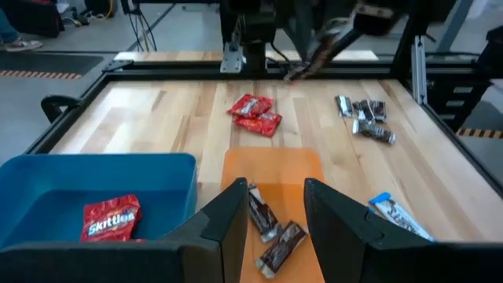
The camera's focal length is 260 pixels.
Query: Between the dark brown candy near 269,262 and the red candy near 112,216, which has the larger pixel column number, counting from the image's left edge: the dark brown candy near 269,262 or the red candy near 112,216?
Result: the dark brown candy
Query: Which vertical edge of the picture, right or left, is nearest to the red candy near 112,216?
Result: left
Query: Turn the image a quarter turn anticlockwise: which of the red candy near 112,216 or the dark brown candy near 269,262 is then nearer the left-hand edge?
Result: the red candy
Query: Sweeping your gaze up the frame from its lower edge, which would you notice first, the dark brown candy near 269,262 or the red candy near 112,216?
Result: the dark brown candy
